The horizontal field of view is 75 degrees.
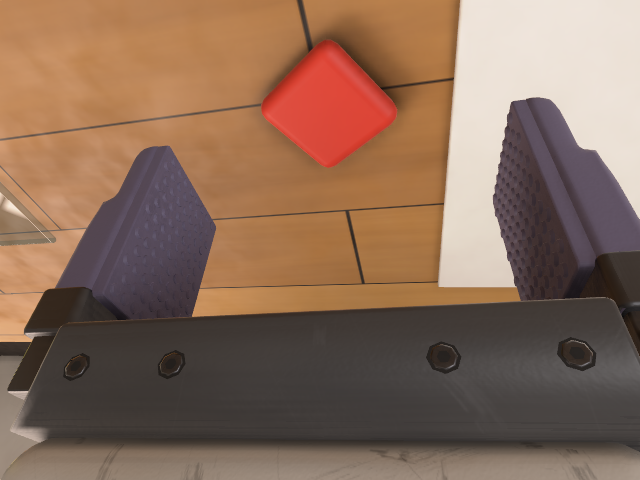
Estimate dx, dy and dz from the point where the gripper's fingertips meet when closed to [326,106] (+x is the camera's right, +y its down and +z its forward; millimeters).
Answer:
(-3, -43, 69)

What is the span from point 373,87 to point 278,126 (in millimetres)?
51

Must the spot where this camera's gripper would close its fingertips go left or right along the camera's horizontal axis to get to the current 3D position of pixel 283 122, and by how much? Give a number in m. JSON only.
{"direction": "left", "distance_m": 0.024}

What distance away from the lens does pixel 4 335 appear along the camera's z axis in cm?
48.3

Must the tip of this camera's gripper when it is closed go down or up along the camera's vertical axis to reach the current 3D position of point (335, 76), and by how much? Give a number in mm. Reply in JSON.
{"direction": "up", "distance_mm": 53}

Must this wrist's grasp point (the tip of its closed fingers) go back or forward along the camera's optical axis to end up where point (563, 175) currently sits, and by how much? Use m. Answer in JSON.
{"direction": "back", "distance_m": 0.043}

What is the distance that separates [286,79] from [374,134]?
5.0cm

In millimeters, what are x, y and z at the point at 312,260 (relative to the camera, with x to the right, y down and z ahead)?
(-6, 15, 311)

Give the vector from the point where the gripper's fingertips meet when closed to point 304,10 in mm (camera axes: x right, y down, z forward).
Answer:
(-12, -79, 51)

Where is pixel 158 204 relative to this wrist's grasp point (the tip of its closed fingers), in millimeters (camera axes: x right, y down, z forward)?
(-50, 11, -15)

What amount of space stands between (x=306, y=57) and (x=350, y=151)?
51 millimetres

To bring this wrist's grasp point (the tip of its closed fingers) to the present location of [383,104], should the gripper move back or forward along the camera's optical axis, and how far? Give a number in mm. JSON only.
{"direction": "forward", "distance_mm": 67}

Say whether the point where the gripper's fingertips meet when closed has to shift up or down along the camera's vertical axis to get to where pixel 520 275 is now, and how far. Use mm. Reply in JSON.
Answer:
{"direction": "down", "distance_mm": 30}

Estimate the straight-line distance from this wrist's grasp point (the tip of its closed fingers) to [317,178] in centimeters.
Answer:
12.2

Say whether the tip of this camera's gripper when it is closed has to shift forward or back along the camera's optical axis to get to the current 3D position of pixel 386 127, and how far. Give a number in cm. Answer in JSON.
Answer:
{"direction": "forward", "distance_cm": 7.7}

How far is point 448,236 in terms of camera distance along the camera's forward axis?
270 millimetres

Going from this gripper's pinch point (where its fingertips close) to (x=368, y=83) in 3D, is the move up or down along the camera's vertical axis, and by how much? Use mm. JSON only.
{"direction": "up", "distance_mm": 51}

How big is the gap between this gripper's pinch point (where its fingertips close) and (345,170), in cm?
11.6

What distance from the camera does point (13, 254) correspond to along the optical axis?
35.2cm

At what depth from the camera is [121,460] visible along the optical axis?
60mm
